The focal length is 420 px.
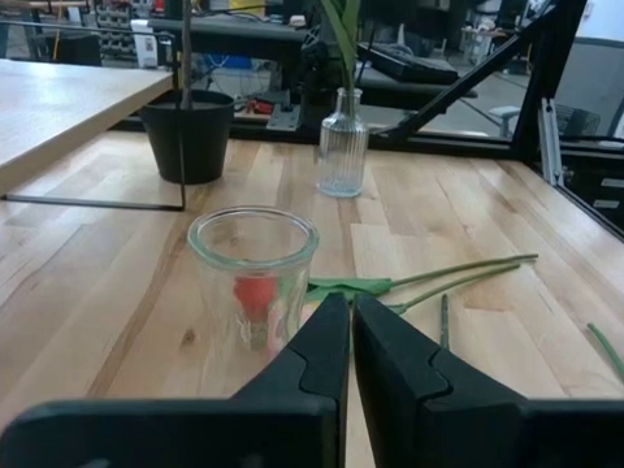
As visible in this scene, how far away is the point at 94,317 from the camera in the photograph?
307 millimetres

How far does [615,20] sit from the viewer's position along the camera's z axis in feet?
8.646

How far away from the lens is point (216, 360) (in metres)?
0.280

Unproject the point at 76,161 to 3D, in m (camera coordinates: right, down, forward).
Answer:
(-0.312, -0.095, 0.555)

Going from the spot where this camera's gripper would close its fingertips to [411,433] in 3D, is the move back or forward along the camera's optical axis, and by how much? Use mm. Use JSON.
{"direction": "back", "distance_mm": 47}

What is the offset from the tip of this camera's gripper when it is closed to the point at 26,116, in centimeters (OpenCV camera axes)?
(-17.5, -8.8, 13.2)

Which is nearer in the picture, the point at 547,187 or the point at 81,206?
the point at 81,206

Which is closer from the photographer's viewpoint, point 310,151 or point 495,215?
point 495,215

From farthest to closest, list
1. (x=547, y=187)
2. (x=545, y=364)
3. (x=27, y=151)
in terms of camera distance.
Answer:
(x=547, y=187) → (x=545, y=364) → (x=27, y=151)

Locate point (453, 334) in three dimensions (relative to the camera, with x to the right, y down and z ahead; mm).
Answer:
(107, 76, 317)

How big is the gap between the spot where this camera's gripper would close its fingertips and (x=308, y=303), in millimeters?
225

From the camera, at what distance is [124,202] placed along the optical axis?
0.467 metres

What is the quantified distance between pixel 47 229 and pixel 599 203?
832 millimetres

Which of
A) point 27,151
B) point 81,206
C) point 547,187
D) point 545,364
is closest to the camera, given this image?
point 27,151

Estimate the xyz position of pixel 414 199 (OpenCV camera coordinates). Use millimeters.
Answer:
(130, -44, 538)

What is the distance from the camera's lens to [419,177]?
60.5 centimetres

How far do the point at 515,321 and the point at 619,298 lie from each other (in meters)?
0.123

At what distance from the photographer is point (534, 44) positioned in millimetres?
672

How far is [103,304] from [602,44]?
2.501m

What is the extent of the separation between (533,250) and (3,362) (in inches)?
18.70

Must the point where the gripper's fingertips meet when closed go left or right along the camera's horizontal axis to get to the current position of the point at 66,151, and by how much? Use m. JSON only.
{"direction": "left", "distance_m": 0.142}

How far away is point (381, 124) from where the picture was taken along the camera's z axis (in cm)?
75.9

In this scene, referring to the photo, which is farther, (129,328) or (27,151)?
(129,328)

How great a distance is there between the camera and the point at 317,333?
0.263 ft

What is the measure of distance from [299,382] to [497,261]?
0.400m

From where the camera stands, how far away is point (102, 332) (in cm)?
29.6

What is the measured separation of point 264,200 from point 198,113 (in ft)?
0.412
